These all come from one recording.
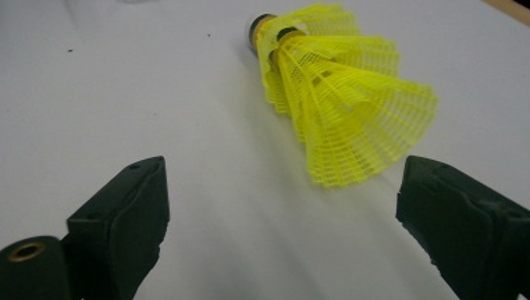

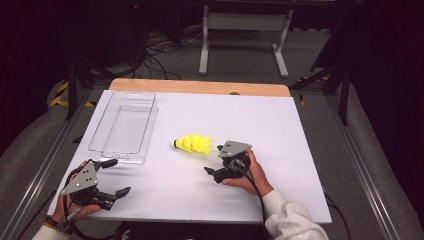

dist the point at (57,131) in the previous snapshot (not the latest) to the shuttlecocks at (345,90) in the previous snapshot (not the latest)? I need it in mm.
151 millimetres
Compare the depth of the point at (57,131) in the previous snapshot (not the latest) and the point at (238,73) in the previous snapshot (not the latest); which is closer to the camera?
the point at (57,131) in the previous snapshot (not the latest)
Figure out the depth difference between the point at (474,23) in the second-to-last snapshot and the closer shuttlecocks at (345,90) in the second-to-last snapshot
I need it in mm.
148 millimetres
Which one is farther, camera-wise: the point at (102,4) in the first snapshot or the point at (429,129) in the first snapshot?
the point at (102,4) in the first snapshot
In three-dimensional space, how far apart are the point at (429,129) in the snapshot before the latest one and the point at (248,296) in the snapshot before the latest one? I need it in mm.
152 millimetres
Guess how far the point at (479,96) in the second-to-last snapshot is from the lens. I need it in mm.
223 millimetres
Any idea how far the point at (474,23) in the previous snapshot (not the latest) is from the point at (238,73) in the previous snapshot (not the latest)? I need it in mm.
239 millimetres
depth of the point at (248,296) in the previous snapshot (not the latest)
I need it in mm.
123 millimetres
